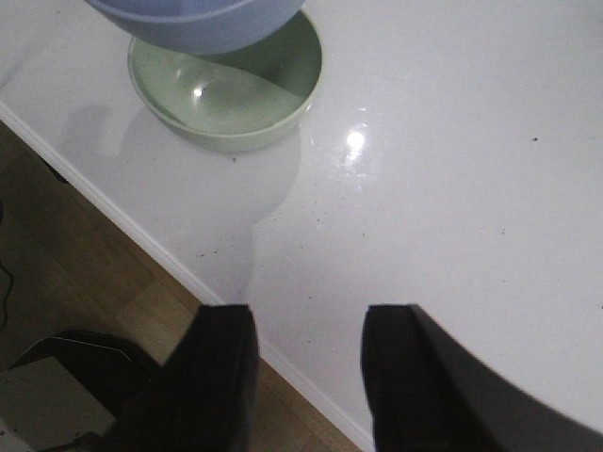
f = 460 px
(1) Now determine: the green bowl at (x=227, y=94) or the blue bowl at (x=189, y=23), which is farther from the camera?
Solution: The more distant is the green bowl.
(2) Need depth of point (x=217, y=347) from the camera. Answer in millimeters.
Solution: Approximately 90 mm.
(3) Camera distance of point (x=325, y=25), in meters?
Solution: Roughly 0.418 m from the viewpoint.
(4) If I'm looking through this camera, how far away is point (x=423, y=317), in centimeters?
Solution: 10.0 cm, roughly.
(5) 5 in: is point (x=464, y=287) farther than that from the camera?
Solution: yes
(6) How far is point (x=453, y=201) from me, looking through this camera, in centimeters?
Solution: The camera is 35.7 cm from point (x=453, y=201).
